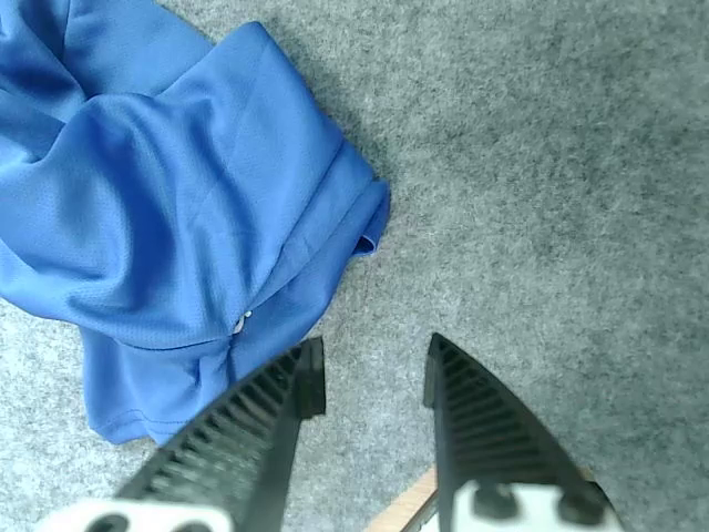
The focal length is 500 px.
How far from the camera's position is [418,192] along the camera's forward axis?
0.23 m

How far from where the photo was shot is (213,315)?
193mm

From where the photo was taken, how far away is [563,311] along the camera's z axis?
22.9 centimetres

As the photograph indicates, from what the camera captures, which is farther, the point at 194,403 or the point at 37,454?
the point at 37,454

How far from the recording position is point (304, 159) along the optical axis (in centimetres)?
19.6

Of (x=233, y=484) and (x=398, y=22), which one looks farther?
(x=398, y=22)

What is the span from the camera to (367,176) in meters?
0.20

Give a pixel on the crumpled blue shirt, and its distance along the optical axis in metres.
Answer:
(167, 200), 0.204 metres

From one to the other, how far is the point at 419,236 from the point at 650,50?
12.1cm

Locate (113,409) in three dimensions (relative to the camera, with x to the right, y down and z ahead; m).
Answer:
(-0.117, 0.070, 0.247)

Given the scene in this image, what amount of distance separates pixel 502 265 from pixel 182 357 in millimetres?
143

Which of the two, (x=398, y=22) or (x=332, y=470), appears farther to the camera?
(x=332, y=470)

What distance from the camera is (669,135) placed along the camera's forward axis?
0.21 meters

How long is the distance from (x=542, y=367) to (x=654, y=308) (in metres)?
0.06

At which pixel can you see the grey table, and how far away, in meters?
[554,166], 0.218 meters

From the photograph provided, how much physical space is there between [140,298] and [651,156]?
0.711 ft

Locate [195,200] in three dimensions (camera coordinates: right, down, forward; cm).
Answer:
(-6.3, -2.7, 20.0)

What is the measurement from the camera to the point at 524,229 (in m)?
0.22

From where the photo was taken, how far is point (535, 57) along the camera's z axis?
211 mm
